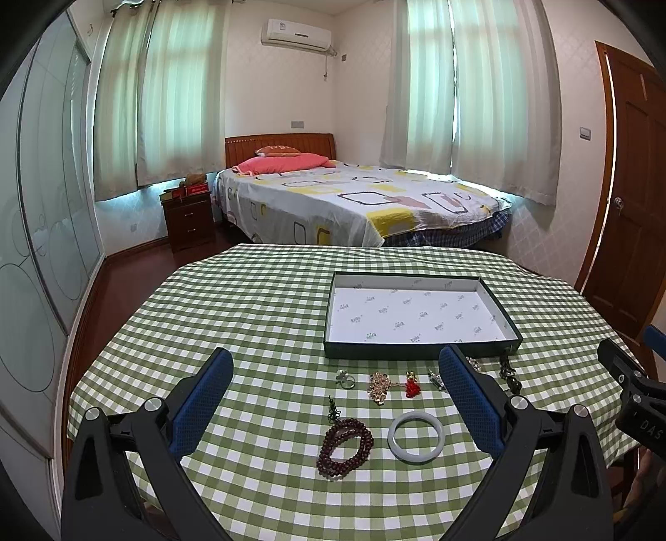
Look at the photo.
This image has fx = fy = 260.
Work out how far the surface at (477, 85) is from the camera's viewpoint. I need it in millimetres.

1309

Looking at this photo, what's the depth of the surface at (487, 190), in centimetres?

164.7

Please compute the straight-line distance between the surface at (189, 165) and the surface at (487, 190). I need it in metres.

2.627

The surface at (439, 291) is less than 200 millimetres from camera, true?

No.

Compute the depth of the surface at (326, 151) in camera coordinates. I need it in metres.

2.869

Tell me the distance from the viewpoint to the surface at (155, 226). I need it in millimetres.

2028

